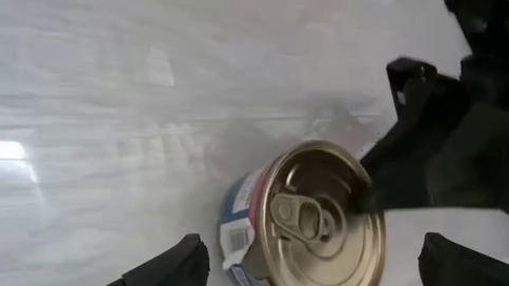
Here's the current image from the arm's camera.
Report fingertip-to-can range. [centimeters] Reply in plain English.
=> Estimated at 4.7 cm.
